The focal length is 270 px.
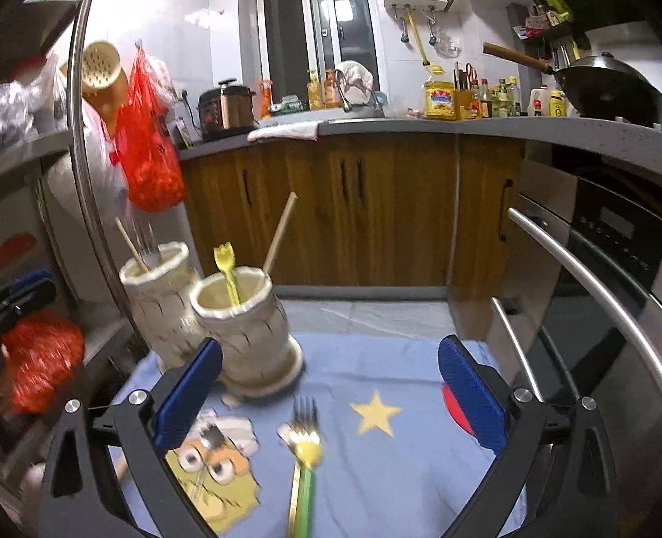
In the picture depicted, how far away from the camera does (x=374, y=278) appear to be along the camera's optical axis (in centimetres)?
117.8

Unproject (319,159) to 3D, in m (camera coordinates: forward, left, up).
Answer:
(0.956, 0.042, 0.414)

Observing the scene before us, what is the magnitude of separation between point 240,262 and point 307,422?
1.106 meters

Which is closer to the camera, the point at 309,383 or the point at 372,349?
the point at 309,383

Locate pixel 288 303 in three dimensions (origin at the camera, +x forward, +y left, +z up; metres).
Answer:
(1.291, 0.206, -0.170)

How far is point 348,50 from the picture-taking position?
4.141ft

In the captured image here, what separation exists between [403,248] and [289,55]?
4.624 feet

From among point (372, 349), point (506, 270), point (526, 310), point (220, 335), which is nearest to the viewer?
point (220, 335)

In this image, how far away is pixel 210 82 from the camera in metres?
1.160

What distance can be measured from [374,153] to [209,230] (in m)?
0.821

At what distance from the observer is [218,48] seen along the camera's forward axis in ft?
3.517

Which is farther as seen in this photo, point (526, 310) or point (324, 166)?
point (324, 166)

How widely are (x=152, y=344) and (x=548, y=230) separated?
1.950 ft

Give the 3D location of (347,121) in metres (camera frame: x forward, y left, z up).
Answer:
(0.850, -0.060, 0.521)

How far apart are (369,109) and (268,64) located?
0.797 meters

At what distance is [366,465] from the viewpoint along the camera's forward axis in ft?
0.612

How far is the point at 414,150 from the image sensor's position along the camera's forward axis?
2.899 feet

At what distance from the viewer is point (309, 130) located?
2.869 feet

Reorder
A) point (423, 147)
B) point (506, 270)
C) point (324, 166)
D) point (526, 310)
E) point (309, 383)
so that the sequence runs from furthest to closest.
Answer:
point (324, 166)
point (423, 147)
point (506, 270)
point (526, 310)
point (309, 383)

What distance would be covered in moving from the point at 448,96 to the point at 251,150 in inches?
38.27

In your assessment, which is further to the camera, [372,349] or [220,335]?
[372,349]

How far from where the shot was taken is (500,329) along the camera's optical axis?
0.524 metres

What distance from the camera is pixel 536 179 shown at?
0.373 metres
